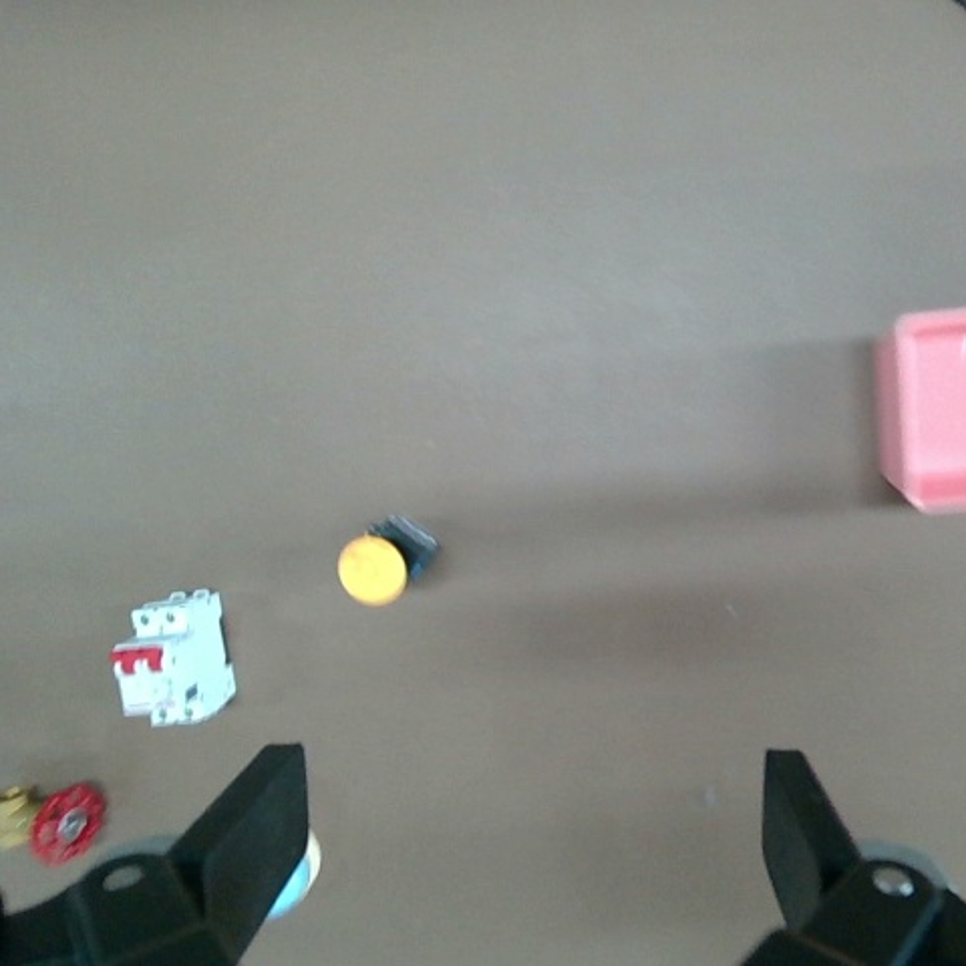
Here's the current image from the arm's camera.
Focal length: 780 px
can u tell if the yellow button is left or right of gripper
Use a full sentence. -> In the photo, the yellow button is found to the left of the gripper.
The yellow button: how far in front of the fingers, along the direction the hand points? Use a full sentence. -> Projected onto the approach axis, the distance from the fingertips to the yellow button comes to 28.8cm.
